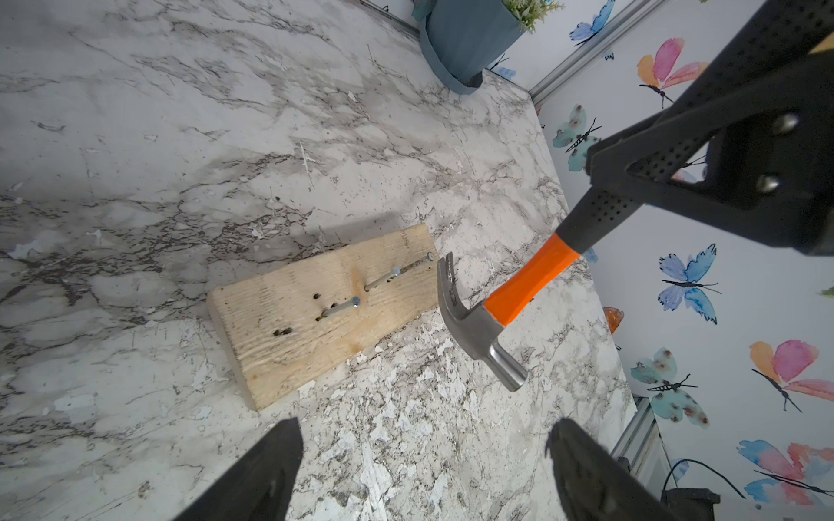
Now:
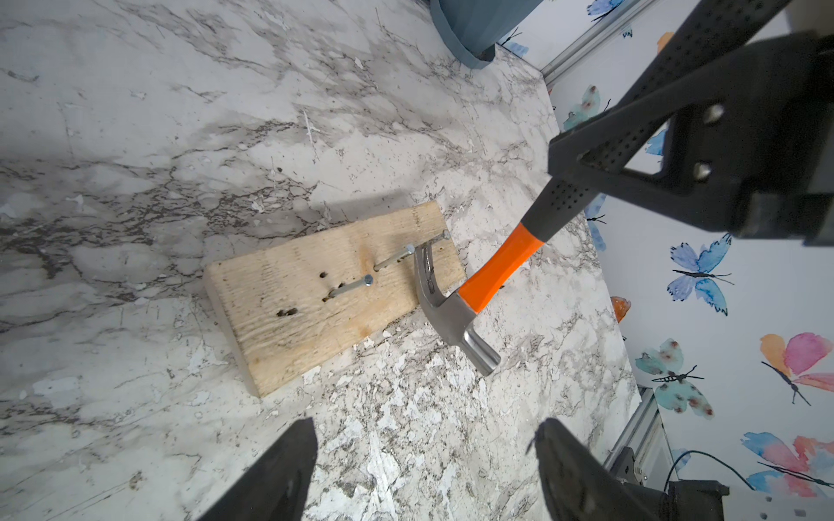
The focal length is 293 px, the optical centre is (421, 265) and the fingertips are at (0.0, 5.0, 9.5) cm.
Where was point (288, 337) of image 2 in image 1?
[284, 354]
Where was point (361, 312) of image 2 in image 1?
[352, 330]
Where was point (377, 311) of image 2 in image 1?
[367, 328]
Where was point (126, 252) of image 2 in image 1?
[138, 280]
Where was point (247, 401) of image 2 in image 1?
[246, 415]
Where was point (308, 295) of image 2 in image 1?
[302, 315]
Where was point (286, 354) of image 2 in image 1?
[281, 370]
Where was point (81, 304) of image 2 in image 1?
[97, 327]
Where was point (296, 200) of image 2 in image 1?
[293, 226]
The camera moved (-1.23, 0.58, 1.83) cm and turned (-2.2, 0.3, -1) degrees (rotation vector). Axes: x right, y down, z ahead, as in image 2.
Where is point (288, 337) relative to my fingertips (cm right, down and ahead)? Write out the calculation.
Same point in image 1: (284, 354)
Lens distortion: small
With the camera's turn undone = (284, 354) rotated by (2.2, -0.3, 1) degrees = (282, 340)
Disparity in x = 282 − 288 = -6 px, too small to triangulate
Depth ≈ 18.5 cm
Right of the camera ≈ -8.4 cm
Down from the camera ≈ 4.3 cm
From the fingertips = (right, down, depth) − fingertips = (-8.4, 4.3, 18.5) − (0.0, 5.0, 9.5) = (-8.4, -0.7, 9.0) cm
Between the fingers? no
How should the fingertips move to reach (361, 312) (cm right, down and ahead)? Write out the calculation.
Same point in image 1: (352, 330)
Lens distortion: small
With the camera's turn undone = (352, 330) rotated by (2.2, -0.3, 1) degrees = (350, 317)
Disparity in x = 350 − 361 = -11 px
Pixels from centre = 350 − 421 = -71 px
Depth = (focal length × move right − pixels from centre × move ahead) ÷ disparity = (293 × (-1.23) − (-71) × 1.83) ÷ (-11) = (-360.39 − (-129.93)) ÷ (-11) = -230.46 ÷ (-11) = 21.0 cm
Right of the camera ≈ -4.3 cm
Down from the camera ≈ 3.2 cm
From the fingertips = (right, down, depth) − fingertips = (-4.3, 3.2, 21.0) − (0.0, 5.0, 9.5) = (-4.3, -1.8, 11.5) cm
Between the fingers? no
